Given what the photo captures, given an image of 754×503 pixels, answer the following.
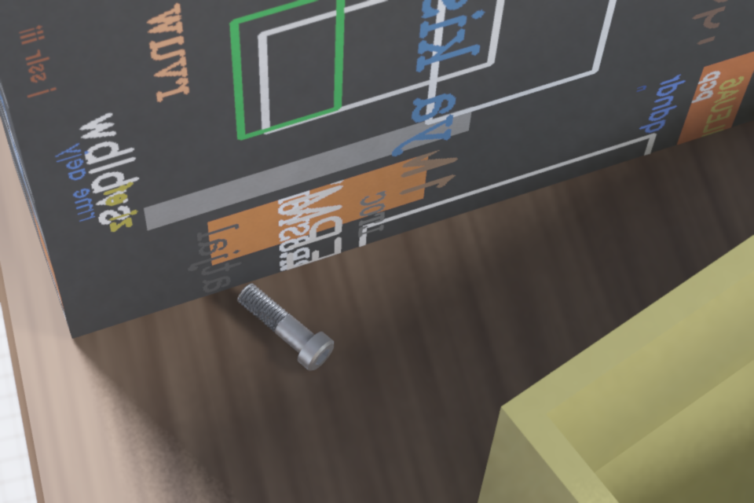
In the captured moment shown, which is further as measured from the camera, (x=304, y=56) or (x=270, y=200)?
(x=270, y=200)

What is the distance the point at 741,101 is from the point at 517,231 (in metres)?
0.067

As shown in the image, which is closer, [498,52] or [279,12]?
[279,12]

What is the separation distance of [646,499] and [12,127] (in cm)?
17.1

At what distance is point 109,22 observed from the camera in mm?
337

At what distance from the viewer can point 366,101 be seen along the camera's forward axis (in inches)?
15.61

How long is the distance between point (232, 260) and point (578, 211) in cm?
9.1

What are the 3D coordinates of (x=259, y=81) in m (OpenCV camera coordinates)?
(-0.024, -0.035, 0.373)

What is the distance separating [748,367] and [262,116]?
0.461 ft

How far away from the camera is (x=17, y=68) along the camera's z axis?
0.339 m

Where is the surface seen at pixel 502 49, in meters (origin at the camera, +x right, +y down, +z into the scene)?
(0.027, -0.044, 0.398)

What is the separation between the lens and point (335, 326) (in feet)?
1.469

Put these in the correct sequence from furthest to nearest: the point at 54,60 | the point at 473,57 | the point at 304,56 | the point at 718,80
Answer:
the point at 718,80 > the point at 473,57 > the point at 304,56 > the point at 54,60

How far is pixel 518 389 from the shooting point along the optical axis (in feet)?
1.449

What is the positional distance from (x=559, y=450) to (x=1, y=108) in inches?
5.77

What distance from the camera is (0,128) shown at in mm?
471

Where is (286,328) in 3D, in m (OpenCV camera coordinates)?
(-0.022, 0.019, 0.439)

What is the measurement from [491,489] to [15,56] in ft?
0.457

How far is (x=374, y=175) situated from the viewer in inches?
16.82

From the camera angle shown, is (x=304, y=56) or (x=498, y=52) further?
(x=498, y=52)

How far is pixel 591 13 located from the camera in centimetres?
39.9

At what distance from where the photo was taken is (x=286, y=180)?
0.414 m

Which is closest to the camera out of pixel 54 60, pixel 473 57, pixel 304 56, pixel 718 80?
pixel 54 60
